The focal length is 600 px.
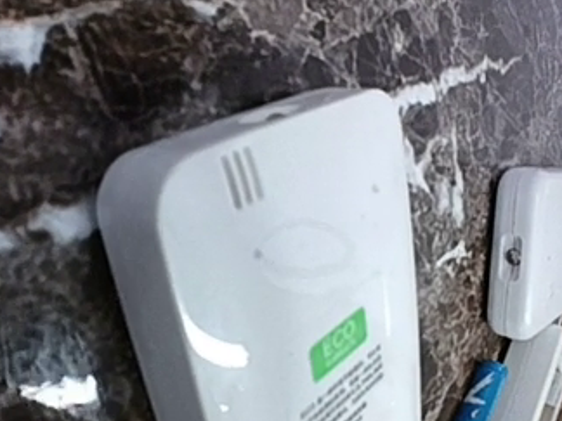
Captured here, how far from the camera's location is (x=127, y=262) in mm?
73

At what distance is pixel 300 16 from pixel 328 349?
6.0 centimetres

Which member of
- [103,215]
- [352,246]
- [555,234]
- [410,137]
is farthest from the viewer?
[555,234]

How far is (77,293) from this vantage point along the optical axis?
7.8cm

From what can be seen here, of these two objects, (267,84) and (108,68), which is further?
(267,84)

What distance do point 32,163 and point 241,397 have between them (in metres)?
0.042

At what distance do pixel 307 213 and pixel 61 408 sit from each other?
0.147 feet

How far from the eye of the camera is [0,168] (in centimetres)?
6.8

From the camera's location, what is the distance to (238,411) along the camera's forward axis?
3.10 inches

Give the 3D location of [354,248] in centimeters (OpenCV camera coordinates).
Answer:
(1.2, 0.6, 9.5)

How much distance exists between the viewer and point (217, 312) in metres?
0.074

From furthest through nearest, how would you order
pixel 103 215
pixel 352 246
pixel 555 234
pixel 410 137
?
pixel 555 234 > pixel 410 137 > pixel 352 246 > pixel 103 215

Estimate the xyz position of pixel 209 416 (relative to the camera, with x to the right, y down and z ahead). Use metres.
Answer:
(-0.009, 0.027, 0.075)

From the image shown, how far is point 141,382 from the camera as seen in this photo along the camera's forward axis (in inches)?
3.43

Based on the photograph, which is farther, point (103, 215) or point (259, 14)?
point (259, 14)

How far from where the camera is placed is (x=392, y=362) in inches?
4.25

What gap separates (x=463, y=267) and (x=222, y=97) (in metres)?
0.103

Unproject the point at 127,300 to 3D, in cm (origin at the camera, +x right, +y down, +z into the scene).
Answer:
(-2.0, 1.2, 7.6)

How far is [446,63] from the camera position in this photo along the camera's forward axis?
151 mm

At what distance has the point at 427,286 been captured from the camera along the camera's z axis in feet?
0.502

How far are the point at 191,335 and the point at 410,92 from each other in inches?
3.52

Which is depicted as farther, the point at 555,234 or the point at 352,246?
the point at 555,234

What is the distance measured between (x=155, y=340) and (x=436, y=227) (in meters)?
0.097
